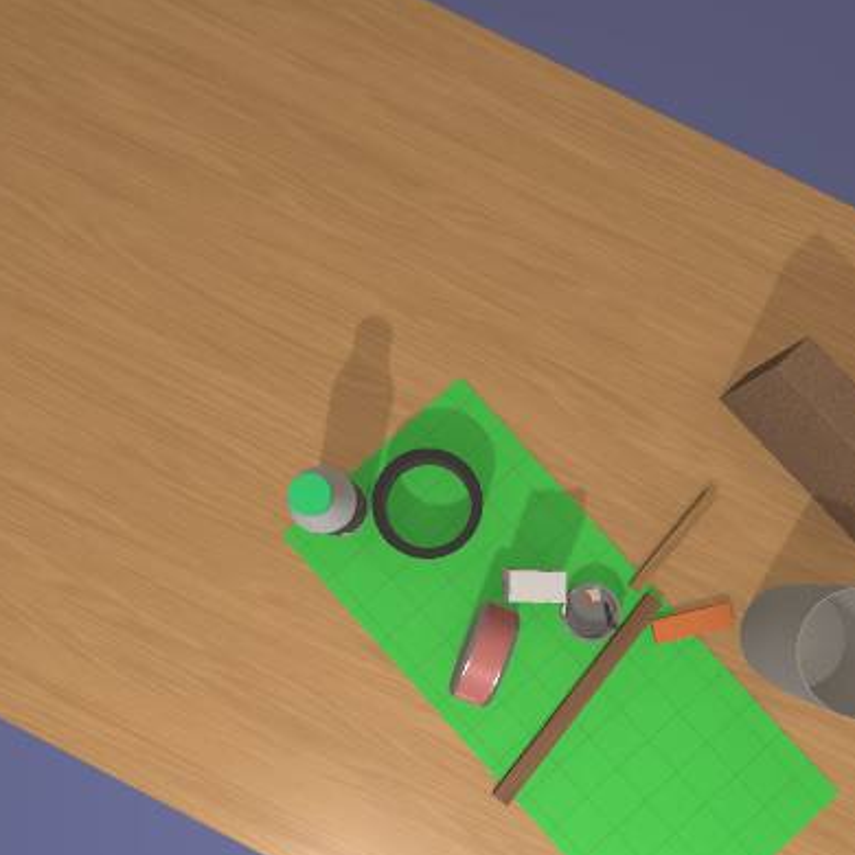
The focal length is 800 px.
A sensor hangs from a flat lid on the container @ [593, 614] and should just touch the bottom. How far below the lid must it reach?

1.9 centimeters

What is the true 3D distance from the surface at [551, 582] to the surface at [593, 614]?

10.1 centimeters

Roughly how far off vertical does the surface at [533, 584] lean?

90 degrees

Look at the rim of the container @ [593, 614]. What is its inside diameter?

4.6 centimeters

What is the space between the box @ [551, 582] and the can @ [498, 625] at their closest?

0.7 centimeters

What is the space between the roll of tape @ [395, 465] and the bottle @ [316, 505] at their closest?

0.7 centimeters

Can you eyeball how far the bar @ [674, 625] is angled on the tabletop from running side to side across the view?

13 degrees

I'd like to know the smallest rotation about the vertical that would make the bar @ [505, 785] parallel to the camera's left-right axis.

51 degrees

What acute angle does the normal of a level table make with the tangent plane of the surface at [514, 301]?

90 degrees

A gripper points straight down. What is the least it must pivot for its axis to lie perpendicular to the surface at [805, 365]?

0 degrees

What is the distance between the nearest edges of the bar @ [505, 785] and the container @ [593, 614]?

0.6 centimeters

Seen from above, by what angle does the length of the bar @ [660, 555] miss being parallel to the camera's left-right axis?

50 degrees

